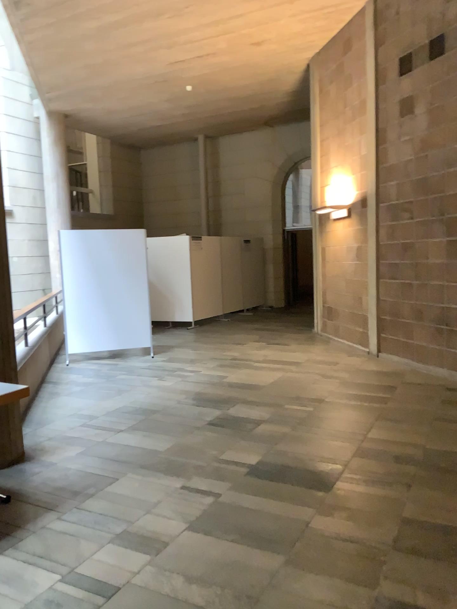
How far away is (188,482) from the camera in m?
3.35

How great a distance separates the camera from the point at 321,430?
4.22 metres

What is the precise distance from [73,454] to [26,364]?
0.93m

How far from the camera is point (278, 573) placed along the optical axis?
2389mm

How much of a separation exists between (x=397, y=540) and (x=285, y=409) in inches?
86.3

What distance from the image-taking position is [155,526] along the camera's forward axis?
9.28 feet

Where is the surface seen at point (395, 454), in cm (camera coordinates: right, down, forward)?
(121, 111, 370)

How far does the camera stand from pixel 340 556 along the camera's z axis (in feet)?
8.23

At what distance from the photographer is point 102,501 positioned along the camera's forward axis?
313 centimetres

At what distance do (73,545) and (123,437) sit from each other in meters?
1.52

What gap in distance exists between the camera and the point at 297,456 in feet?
12.2

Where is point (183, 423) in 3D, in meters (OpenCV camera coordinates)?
(-0.41, 1.07, 4.48)

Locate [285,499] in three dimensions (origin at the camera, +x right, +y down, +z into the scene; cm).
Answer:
(34, 120, 309)

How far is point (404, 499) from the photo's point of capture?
10.00ft

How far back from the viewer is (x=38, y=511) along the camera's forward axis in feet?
9.92
